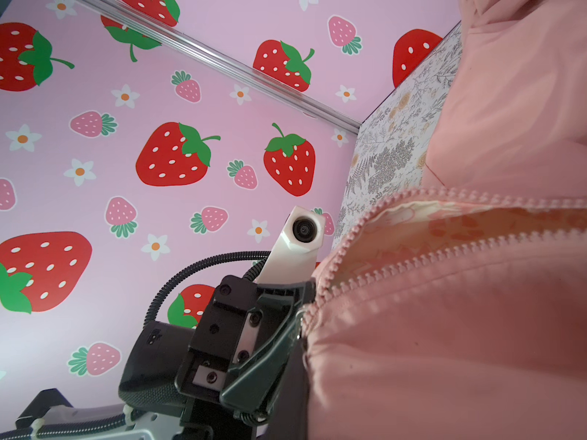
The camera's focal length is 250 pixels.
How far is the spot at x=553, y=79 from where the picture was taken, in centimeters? 18.6
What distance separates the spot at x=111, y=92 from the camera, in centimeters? 68.2
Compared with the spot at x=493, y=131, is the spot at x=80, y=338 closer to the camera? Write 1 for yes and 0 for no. 0
